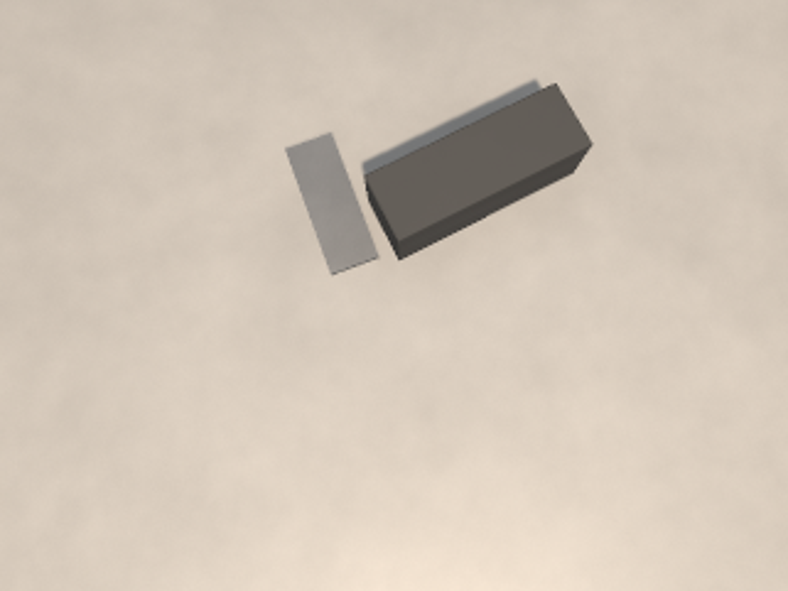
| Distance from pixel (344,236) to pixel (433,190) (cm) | 7 cm |
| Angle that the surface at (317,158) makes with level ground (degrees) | 0 deg |
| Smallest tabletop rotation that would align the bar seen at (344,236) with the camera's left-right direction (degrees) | 69 deg |
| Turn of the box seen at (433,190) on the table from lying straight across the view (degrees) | 27 deg |
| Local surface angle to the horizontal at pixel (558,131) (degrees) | 0 deg |
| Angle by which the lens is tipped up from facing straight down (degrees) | 9 deg |
